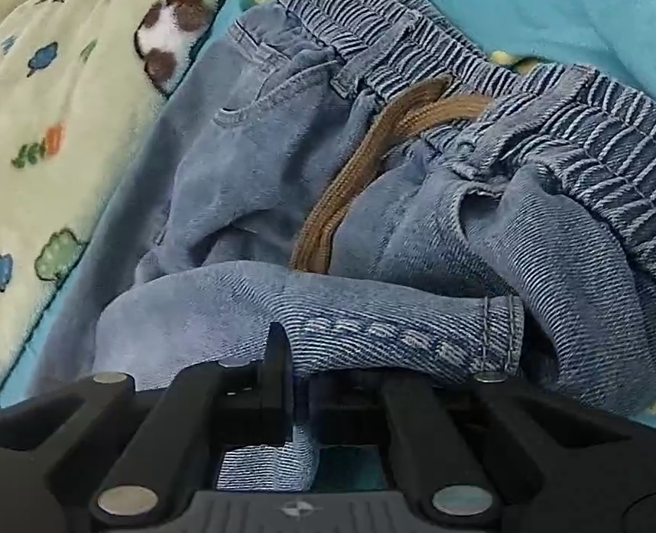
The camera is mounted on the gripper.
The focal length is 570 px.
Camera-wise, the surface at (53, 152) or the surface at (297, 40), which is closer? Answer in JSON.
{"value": "surface at (297, 40)"}

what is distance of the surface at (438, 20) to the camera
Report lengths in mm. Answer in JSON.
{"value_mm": 269}

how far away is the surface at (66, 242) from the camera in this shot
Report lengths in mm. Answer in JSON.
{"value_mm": 546}

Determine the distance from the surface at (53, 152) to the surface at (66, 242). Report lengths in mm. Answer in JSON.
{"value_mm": 105}

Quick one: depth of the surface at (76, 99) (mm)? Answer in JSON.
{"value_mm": 545}

